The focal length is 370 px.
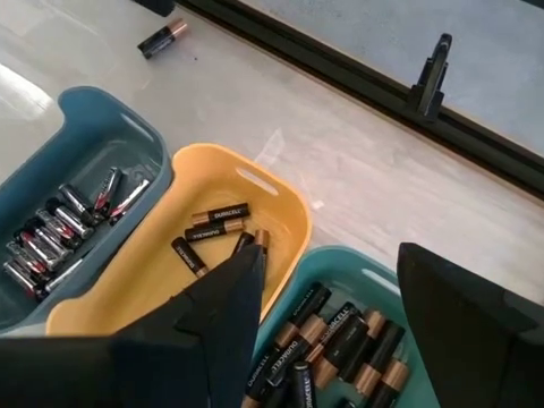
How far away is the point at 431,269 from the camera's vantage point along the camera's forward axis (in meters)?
0.08

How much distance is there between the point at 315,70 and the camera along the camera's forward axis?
0.32 meters

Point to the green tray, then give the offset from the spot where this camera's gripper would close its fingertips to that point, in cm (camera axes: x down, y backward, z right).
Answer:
(419, 384), offset (9.6, -11.6, 7.5)

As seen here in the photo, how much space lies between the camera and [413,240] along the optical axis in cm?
26.4

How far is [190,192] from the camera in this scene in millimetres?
270

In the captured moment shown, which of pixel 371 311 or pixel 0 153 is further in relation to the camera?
pixel 0 153

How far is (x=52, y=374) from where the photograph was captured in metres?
0.04

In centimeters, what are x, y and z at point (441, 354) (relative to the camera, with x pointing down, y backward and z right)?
(3.3, -7.8, 3.7)

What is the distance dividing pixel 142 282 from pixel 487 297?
0.803ft

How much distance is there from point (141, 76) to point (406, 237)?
0.27m

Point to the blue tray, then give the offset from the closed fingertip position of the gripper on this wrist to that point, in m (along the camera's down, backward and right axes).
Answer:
[84, 113], offset (-0.085, -0.171, -0.156)

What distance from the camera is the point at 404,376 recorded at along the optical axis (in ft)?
0.74

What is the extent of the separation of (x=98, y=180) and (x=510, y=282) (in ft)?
1.05

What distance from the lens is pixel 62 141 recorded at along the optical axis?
0.28m

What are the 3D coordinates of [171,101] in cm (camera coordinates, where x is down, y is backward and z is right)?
(-8.9, -32.6, -8.7)

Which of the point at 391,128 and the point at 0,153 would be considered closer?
the point at 391,128

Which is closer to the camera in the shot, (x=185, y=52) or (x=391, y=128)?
(x=391, y=128)

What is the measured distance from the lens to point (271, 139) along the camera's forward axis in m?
0.30

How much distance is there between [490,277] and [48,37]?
44.0 centimetres
